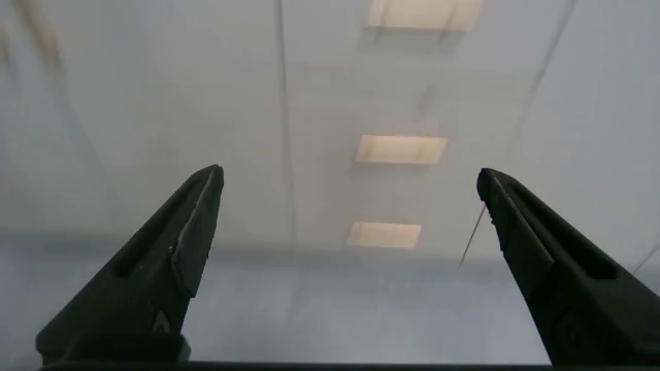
The camera is separated from the spot at pixel 642,214 by 73.1cm.
The camera is separated from the spot at pixel 210,68 by 55.1cm.
The camera is separated from the spot at pixel 330,112 by 59.3cm.
The camera is separated from the spot at pixel 326,115 by 59.8cm.
The camera is separated from the spot at pixel 282,43 by 51.9cm.
The camera is separated from the spot at pixel 540,111 by 57.6cm.
